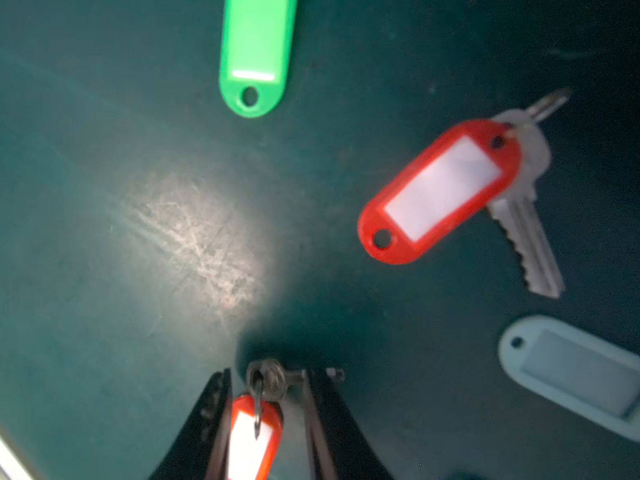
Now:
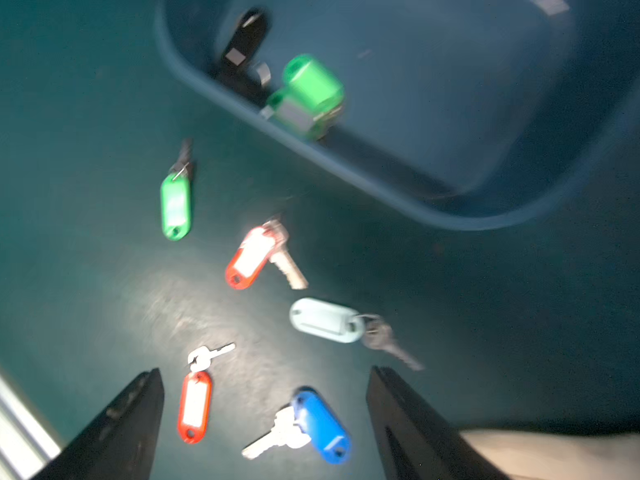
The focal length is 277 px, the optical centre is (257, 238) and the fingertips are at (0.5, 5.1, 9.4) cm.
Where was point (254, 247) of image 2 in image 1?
[451, 170]
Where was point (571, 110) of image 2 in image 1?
out of view
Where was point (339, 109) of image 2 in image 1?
out of view
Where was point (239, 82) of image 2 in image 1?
out of view
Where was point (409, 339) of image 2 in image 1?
out of view
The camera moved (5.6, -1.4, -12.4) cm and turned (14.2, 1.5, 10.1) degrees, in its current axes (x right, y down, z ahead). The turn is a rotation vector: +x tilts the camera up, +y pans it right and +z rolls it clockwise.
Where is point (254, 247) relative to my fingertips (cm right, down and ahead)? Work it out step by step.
In image 1: (451, 170)
Lens distortion: small
Corrected for the turn = (451, 170) rotated by (-14.2, -1.5, -10.1) degrees = (424, 210)
Shift in x = 424 - 254 = 170 px
Pixels from centre = 424 - 257 = 167 px
Depth = (focal length × move right - pixels from centre × move ahead) / shift = (277 × 5.6 - 167 × (-12.4)) / 170 = (1551.2 - (-2070.8)) / 170 = 3622 / 170 = 21.3 cm
Right of the camera = (x - centre x) × depth / focal length = (254 - 257) × 21.3 / 277 = -0.2 cm
Down from the camera = (y - centre y) × depth / focal length = (247 - 238) × 21.3 / 277 = 0.7 cm
From the fingertips = (right, down, depth) - fingertips = (-0.2, 0.7, 21.3) - (0.5, 5.1, 9.4) = (-0.7, -4.4, 11.9) cm
Between the fingers? no
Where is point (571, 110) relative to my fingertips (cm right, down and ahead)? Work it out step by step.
In image 1: out of view, so can't triangulate
Depth ≈ 15.0 cm
Right of the camera ≈ 17.1 cm
Down from the camera ≈ -6.5 cm
From the fingertips = (right, down, depth) - fingertips = (17.1, -6.5, 15.0) - (0.5, 5.1, 9.4) = (16.6, -11.6, 5.6) cm
Between the fingers? no
